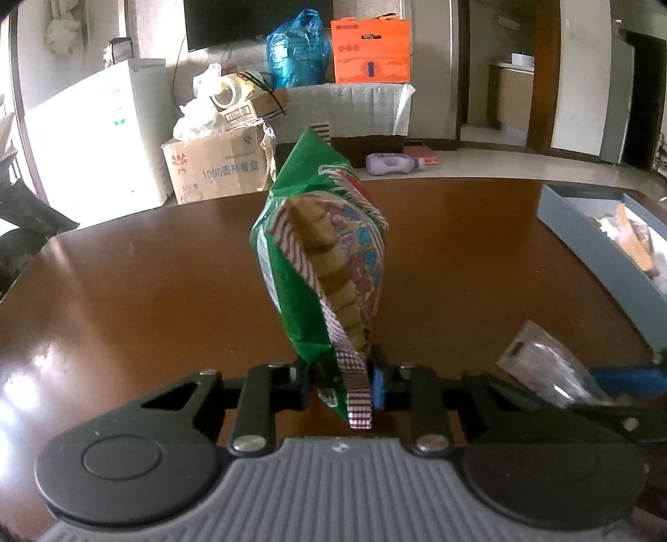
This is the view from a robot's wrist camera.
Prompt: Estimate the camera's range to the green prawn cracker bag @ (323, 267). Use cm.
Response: Depth: 9.2 cm.

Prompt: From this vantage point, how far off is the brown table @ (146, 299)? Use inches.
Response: I'd say 8.8 in.

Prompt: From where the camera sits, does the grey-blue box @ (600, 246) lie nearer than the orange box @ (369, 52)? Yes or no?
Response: yes

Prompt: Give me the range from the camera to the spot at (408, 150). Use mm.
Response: That's 1747 mm.

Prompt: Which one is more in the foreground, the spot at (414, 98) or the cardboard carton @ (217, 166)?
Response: the cardboard carton @ (217, 166)

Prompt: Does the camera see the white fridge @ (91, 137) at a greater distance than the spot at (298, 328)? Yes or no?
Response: yes

